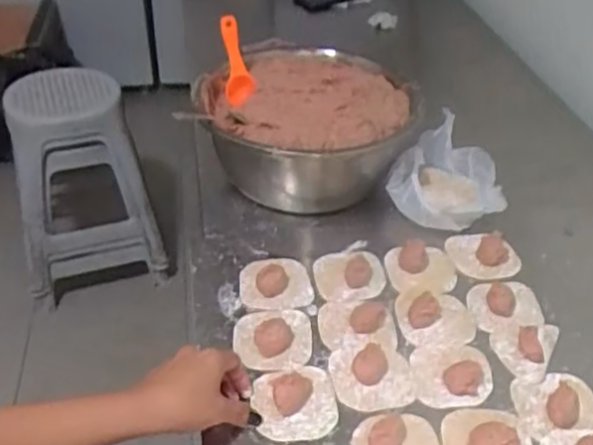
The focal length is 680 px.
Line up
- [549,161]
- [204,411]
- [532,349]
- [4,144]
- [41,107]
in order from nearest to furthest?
1. [204,411]
2. [532,349]
3. [549,161]
4. [41,107]
5. [4,144]

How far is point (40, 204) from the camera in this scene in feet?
5.58

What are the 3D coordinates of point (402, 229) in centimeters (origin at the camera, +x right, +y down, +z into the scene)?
(12.9, 0.9, 81.9)

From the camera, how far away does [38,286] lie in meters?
1.79

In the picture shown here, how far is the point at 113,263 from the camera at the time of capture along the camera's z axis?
179.8cm

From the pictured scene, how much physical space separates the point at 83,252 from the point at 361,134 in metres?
1.08

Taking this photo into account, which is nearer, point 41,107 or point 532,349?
point 532,349

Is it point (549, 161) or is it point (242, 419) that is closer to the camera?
point (242, 419)

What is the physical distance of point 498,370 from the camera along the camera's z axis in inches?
26.59

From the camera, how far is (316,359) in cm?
67.4

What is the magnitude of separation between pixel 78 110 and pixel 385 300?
3.578 ft

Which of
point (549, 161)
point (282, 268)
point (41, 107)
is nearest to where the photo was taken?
point (282, 268)

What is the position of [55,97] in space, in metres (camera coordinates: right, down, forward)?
(-0.574, -0.297, 1.625)

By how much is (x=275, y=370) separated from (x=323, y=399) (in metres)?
0.05

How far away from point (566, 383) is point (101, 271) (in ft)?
4.63

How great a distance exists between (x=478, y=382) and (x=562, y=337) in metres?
0.13

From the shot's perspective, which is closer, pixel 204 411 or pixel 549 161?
pixel 204 411

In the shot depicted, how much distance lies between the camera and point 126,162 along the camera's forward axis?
5.756ft

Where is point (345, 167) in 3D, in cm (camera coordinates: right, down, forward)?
(5.7, -6.4, 79.0)

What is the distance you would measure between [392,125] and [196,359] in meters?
0.44

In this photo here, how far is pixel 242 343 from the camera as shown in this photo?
67.6 centimetres

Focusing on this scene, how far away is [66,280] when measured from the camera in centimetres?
180.3

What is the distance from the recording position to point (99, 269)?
1799 mm
